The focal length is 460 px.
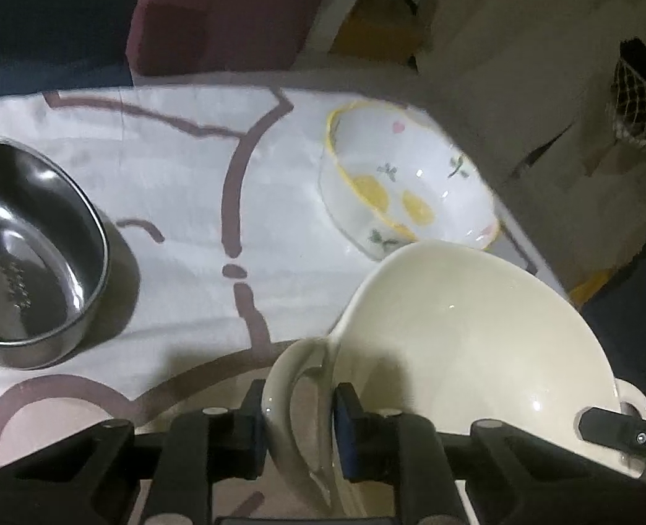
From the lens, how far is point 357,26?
88.53 inches

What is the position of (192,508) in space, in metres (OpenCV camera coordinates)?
(-0.020, 0.038, 0.062)

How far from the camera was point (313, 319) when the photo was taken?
0.864 feet

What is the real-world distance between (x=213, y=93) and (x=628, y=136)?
1.642 meters

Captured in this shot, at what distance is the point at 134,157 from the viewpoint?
27.4 centimetres

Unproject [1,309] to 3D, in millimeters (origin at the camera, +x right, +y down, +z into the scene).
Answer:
(-154, 21, 183)

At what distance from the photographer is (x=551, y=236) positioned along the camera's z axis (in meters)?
2.193

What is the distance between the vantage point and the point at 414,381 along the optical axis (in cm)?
20.2

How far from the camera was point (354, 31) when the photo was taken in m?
2.273

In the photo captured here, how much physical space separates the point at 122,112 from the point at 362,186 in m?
0.184

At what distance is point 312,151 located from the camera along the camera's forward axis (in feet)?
1.173

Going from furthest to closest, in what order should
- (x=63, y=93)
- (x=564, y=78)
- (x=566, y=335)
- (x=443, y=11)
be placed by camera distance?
(x=443, y=11), (x=564, y=78), (x=63, y=93), (x=566, y=335)

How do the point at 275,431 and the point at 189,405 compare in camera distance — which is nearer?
the point at 275,431

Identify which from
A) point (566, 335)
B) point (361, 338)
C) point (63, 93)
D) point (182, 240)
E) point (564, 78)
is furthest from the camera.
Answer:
point (564, 78)

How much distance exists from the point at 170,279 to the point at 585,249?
2.311 m

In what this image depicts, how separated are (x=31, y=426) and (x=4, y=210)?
0.376ft

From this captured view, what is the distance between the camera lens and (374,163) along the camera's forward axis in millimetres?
369

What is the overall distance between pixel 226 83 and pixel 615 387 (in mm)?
1823

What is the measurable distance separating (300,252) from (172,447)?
0.700ft

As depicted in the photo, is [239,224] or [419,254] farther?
[239,224]

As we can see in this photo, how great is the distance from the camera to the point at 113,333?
0.205 metres

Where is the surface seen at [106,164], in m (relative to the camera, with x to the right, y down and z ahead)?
(-0.134, -0.062, 0.261)
